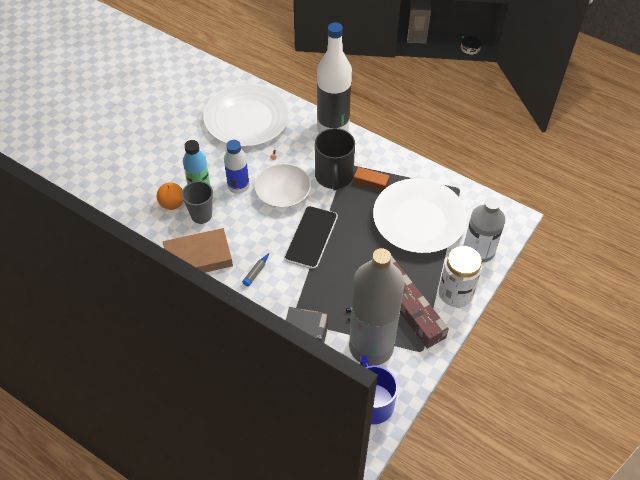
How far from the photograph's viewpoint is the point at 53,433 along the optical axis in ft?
8.068

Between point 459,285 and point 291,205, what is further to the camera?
point 291,205

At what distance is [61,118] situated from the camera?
1929 mm

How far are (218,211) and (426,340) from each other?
0.542 metres

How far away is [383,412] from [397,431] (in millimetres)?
58

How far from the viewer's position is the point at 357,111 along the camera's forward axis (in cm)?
325.1

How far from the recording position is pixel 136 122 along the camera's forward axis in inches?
75.67

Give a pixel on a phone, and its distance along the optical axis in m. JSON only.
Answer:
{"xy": [311, 237], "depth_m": 1.718}

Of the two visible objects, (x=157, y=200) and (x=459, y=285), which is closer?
(x=459, y=285)

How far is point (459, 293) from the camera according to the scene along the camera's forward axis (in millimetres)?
1579

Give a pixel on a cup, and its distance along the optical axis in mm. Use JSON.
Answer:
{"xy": [198, 201], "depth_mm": 1756}

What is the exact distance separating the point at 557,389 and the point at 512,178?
86.5cm

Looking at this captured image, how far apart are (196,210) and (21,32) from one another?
2.681ft

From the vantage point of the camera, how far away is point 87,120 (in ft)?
6.317

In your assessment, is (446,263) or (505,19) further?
(505,19)

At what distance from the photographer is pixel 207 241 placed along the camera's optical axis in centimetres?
168.8

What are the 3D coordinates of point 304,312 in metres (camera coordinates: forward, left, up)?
(1.542, 0.030, -0.139)

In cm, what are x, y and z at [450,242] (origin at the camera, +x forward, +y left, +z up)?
(169.4, -27.4, -0.5)

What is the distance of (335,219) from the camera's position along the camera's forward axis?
5.728 feet
